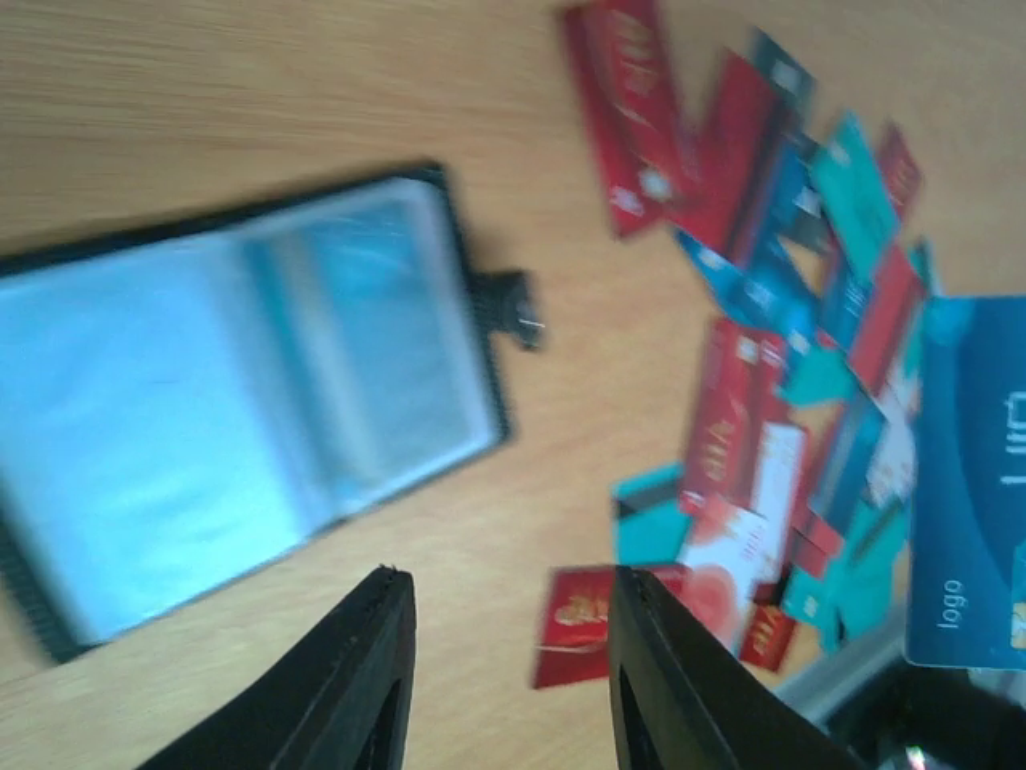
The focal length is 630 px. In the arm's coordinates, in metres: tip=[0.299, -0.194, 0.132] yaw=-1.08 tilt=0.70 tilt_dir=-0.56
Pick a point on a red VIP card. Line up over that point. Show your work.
Red VIP card: pixel (574, 621)
Spot straight below the gripper: (292, 452)
Offset right in the image ≈ 0.121 m
Offset up in the image ≈ -0.094 m
Image right, in the arm's axes = (cos(yaw), sin(yaw)) = (cos(-1.08), sin(-1.08)) = (0.471, -0.882)
Image up, in the arm's axes = (-sin(yaw), cos(yaw)) = (0.882, 0.471)
Move = offset right × image right + offset up × image up = 0.121 × (0.471, -0.882) + (-0.094) × (0.882, 0.471) = (-0.026, -0.151) m
Target = tip + move = (0.299, -0.194) + (-0.026, -0.151) = (0.273, -0.345) m
Distance to move = √((-0.026)² + (-0.151)²) = 0.153 m
Lined up before moving (within 0.02 m)? 0.153 ≥ 0.02, so no
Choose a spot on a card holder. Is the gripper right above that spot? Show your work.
Card holder: pixel (230, 380)
Spot straight below the gripper: (292, 452)
Offset right in the image ≈ -0.016 m
Offset up in the image ≈ 0.023 m
Image right, in the arm's axes = (cos(yaw), sin(yaw)) = (cos(-1.08), sin(-1.08)) = (0.471, -0.882)
Image up, in the arm's axes = (-sin(yaw), cos(yaw)) = (0.882, 0.471)
Move = offset right × image right + offset up × image up = -0.016 × (0.471, -0.882) + 0.023 × (0.882, 0.471) = (0.013, 0.025) m
Target = tip + move = (0.299, -0.194) + (0.013, 0.025) = (0.312, -0.169) m
Distance to move = √(0.013² + 0.025²) = 0.028 m
Lined up (within 0.02 m)? 0.028 ≥ 0.02, so no
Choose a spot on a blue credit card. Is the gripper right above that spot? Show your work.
Blue credit card: pixel (967, 594)
Spot straight below the gripper: (292, 452)
Offset right in the image ≈ 0.113 m
Offset up in the image ≈ -0.021 m
Image right, in the arm's axes = (cos(yaw), sin(yaw)) = (cos(-1.08), sin(-1.08)) = (0.471, -0.882)
Image up, in the arm's axes = (-sin(yaw), cos(yaw)) = (0.882, 0.471)
Move = offset right × image right + offset up × image up = 0.113 × (0.471, -0.882) + (-0.021) × (0.882, 0.471) = (0.035, -0.110) m
Target = tip + move = (0.299, -0.194) + (0.035, -0.110) = (0.334, -0.304) m
Distance to move = √(0.035² + (-0.110)²) = 0.115 m
Lined up (within 0.02 m)? 0.115 ≥ 0.02, so no
